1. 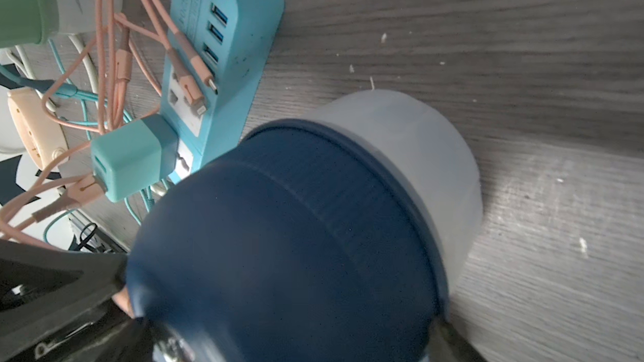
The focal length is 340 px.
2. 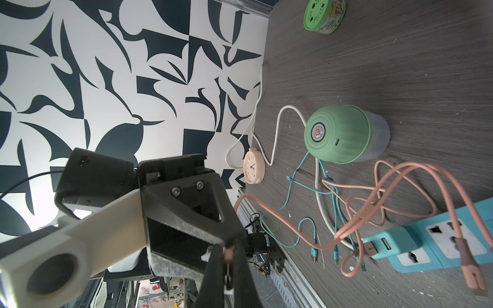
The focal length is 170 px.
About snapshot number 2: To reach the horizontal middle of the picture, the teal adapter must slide left.
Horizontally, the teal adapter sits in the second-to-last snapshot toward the left.
